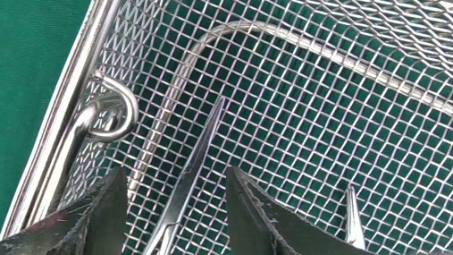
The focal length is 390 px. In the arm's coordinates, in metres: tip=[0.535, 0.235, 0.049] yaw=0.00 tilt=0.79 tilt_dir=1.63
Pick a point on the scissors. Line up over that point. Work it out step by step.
Scissors: at (166, 229)
Where the gripper would land: (180, 163)
Offset right in the picture ≈ -0.006 m
Offset up in the picture ≈ -0.031 m
Picture right, in the arm's axes = (cos(yaw), sin(yaw)) = (cos(0.00), sin(0.00)) = (1.000, 0.000)
Picture up, in the arm's axes = (-sin(yaw), cos(yaw)) = (0.000, 1.000)
Move = offset right × picture right + offset up × picture up = -0.006 × (1.000, 0.000) + (-0.031) × (0.000, 1.000) = (-0.006, -0.031) m
Target = tip + move = (0.535, 0.235) + (-0.006, -0.031) = (0.529, 0.204) m
Distance to move = √((-0.006)² + (-0.031)²) = 0.032 m
Already lined up (within 0.02 m)? 0.032 ≥ 0.02, so no
